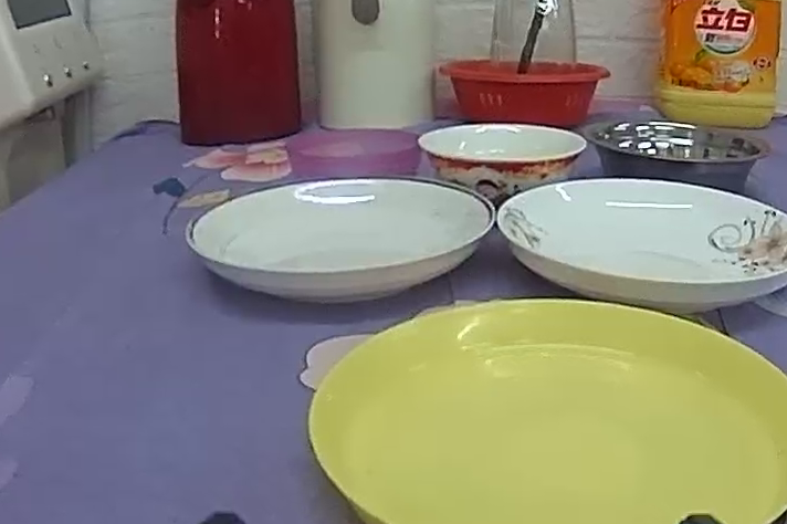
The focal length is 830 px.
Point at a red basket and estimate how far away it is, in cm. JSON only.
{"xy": [551, 93], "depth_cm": 81.4}
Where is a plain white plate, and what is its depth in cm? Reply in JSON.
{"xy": [317, 238], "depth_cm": 48.4}
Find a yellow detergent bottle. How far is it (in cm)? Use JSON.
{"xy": [723, 3], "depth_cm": 85.8}
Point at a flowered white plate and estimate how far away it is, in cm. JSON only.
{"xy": [637, 243], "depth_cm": 49.9}
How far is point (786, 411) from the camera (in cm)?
29.4
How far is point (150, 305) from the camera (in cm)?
41.3
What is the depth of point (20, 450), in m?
0.288
